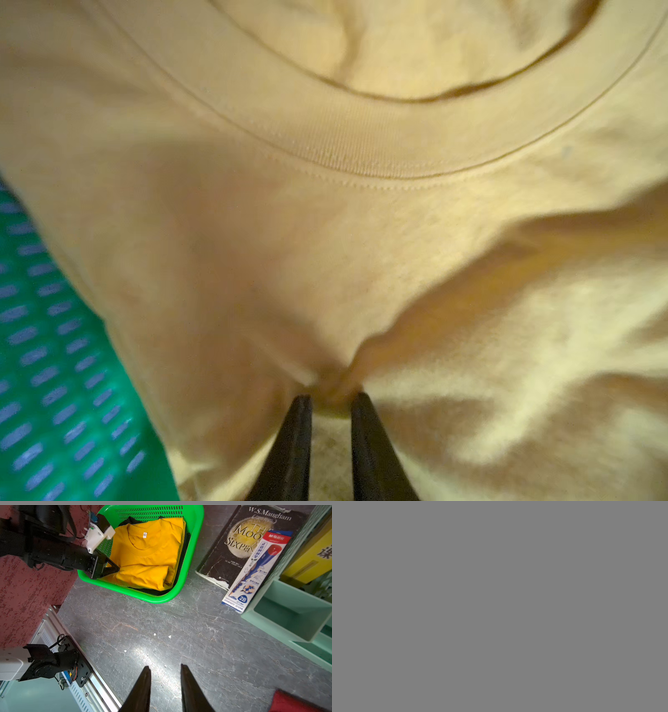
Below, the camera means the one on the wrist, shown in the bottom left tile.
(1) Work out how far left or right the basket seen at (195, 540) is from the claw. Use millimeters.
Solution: Right 68 millimeters.
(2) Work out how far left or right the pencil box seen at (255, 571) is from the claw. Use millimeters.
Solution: Right 202 millimeters.
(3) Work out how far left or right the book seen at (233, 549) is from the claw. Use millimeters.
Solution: Right 179 millimeters.
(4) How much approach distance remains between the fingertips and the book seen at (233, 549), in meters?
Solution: 0.274 meters.
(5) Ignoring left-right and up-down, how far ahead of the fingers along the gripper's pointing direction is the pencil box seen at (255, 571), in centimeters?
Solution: 20.5 centimeters.
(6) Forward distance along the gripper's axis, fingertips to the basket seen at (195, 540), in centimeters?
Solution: 23.7 centimeters.
